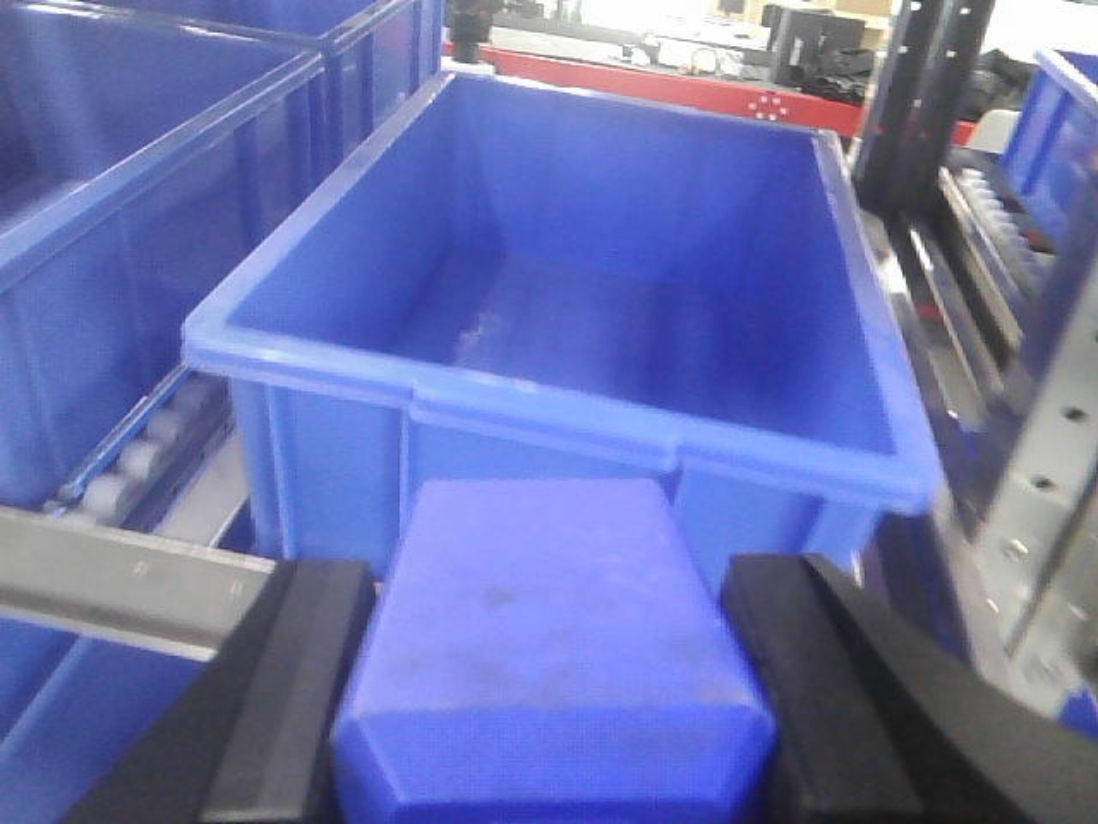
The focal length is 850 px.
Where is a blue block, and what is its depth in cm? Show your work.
Position in the image: (551, 670)
Endpoints: (362, 652), (740, 652)
Apparent size = 740 − 362 = 378 px
True size ≈ 3.8 cm
Distance = focal length × true size ÷ apparent size = 850 × 3.8 ÷ 378 = 8.5 cm
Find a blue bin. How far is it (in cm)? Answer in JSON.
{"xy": [546, 282], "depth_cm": 80.3}
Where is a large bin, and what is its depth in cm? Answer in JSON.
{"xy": [1050, 153], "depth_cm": 104.2}
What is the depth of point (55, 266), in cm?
46.9
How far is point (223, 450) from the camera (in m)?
0.586
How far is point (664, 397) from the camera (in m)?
0.672
